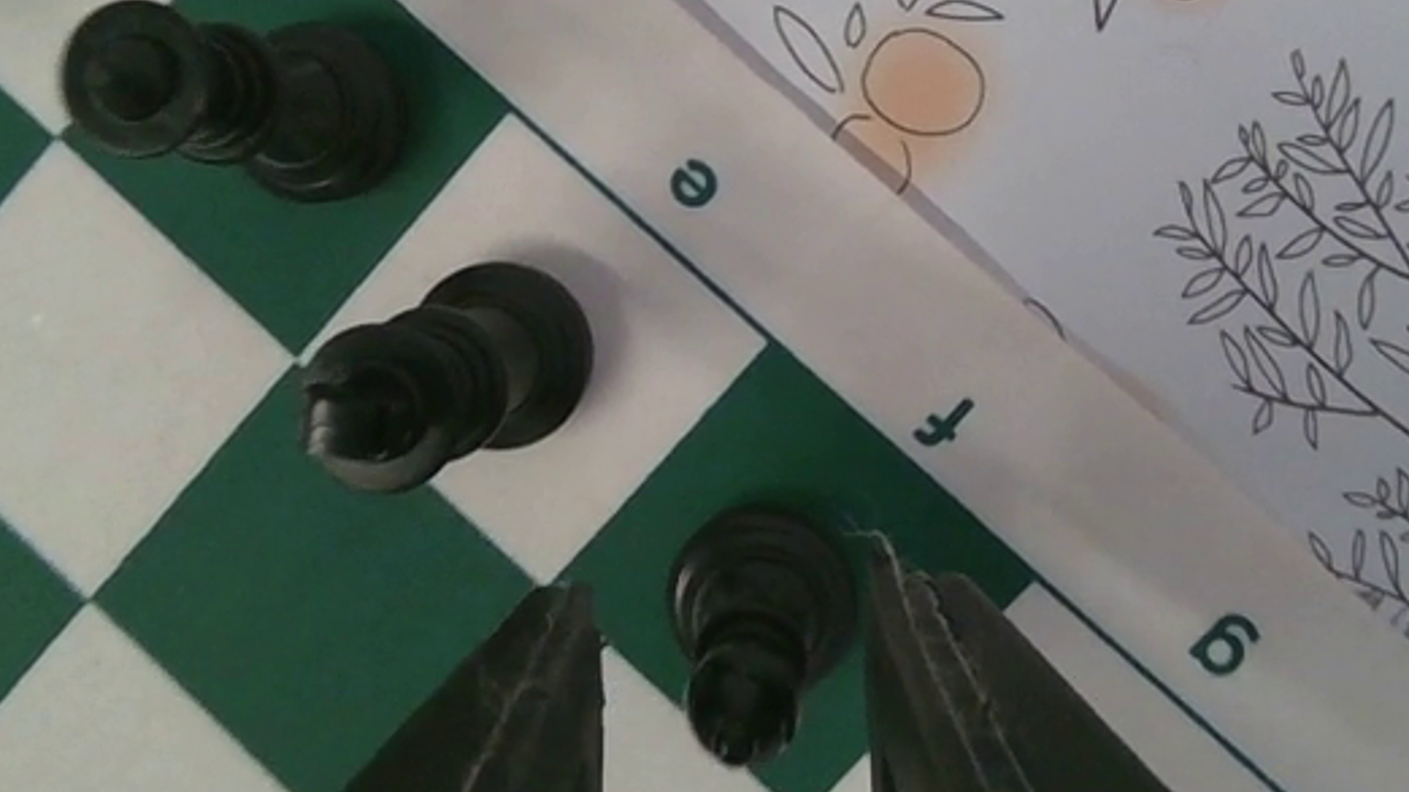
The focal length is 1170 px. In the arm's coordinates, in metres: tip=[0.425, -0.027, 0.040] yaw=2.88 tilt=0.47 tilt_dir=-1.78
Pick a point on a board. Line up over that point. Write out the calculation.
Board: at (6, 628)
Going straight down, the gripper lands at: (756, 645)
Offset right in the picture: about -0.086 m
Offset up in the picture: about -0.010 m
Picture right, in the arm's axes = (cos(yaw), sin(yaw)) = (cos(2.88), sin(2.88)) = (-0.966, 0.259)
Picture up, in the arm's axes = (-sin(yaw), cos(yaw)) = (-0.259, -0.966)
Move = offset right * picture right + offset up * picture up = -0.086 * (-0.966, 0.259) + (-0.010) * (-0.259, -0.966) = (0.086, -0.013) m
New position = tip + move = (0.425, -0.027) + (0.086, -0.013) = (0.511, -0.040) m
Length of the move = sqrt(0.086^2 + (-0.013)^2) = 0.087 m
Lined up to begin with (within 0.02 m)? 0.087 >= 0.02, so no
